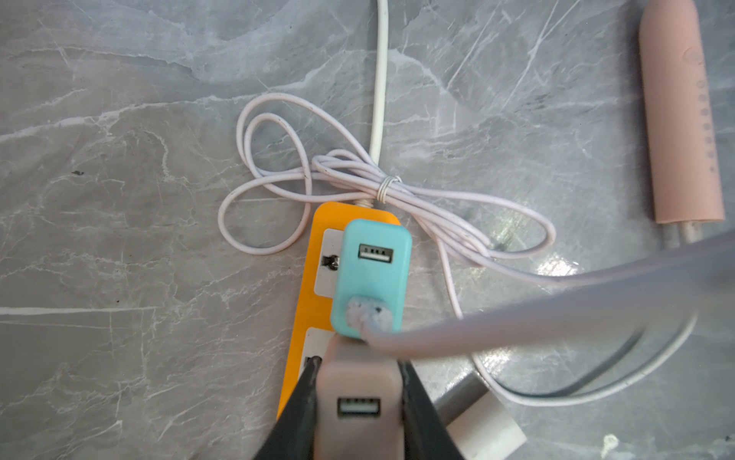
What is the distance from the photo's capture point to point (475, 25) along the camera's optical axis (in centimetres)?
18.2

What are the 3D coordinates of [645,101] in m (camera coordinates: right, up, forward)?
(0.186, 0.074, 0.167)

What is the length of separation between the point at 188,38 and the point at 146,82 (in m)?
0.045

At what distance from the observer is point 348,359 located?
7.6 centimetres

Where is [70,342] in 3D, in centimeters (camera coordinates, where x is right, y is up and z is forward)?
(-20.0, -7.7, 17.8)

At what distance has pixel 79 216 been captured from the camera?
0.187 meters

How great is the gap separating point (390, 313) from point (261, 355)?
4.84 inches

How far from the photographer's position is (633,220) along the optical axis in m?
0.163

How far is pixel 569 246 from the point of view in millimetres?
164

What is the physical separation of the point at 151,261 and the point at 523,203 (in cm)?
25.6

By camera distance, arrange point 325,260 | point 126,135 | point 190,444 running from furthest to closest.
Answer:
1. point 126,135
2. point 190,444
3. point 325,260

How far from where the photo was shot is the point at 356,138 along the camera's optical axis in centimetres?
17.9

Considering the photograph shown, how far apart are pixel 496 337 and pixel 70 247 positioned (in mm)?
272

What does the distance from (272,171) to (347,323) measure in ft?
0.400

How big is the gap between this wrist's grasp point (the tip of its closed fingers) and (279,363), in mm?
96

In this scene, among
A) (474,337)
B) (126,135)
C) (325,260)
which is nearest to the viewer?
(474,337)

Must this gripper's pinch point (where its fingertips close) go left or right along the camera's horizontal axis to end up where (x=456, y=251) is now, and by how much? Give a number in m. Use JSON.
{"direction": "right", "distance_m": 0.059}

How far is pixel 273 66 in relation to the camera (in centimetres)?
18.9

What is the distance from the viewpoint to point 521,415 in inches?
6.17

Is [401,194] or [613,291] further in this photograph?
[401,194]

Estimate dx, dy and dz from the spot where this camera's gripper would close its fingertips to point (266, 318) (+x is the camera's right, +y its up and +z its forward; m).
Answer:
(-0.063, -0.007, 0.076)

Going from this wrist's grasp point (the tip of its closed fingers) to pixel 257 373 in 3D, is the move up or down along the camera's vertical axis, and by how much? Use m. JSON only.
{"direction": "down", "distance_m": 0.040}

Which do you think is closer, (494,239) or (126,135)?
(494,239)

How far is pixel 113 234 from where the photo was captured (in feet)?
0.605

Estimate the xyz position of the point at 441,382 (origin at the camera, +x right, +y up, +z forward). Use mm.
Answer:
(51, -92, 161)

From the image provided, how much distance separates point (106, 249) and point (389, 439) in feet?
0.732

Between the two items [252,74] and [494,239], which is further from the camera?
[252,74]
